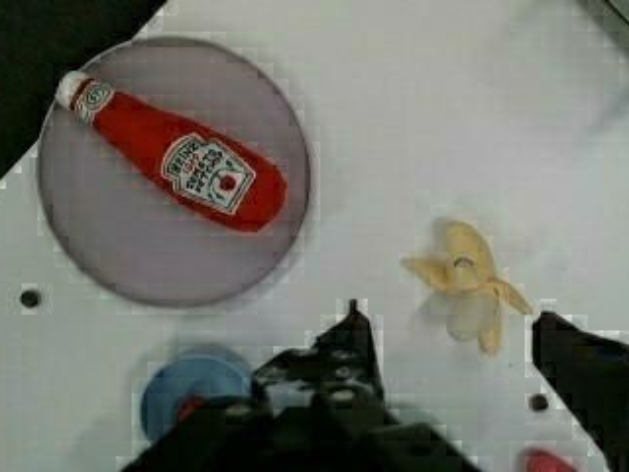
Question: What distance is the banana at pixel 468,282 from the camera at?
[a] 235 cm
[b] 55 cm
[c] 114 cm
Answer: b

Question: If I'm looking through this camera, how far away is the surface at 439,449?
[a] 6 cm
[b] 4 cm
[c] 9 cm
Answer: c

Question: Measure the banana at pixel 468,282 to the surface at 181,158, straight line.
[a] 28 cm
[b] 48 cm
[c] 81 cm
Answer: a

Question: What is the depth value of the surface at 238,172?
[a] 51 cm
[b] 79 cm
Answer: a

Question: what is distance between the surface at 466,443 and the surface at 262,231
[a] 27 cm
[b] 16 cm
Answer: a

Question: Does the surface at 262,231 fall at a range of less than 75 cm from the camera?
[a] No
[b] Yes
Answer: b

